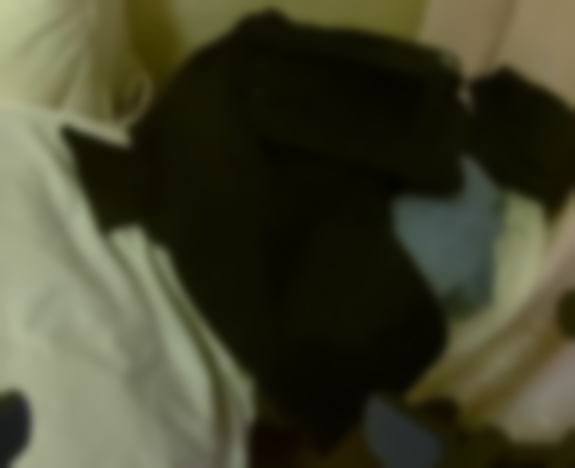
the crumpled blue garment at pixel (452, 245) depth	446 millimeters.
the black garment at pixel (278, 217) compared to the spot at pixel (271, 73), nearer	The black garment at pixel (278, 217).
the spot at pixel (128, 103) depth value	630 millimeters.
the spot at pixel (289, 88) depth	507 millimeters.
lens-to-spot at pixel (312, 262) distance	423 millimeters.
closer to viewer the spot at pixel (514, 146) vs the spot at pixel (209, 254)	The spot at pixel (209, 254).
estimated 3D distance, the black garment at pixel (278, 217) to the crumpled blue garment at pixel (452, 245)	161 millimeters.
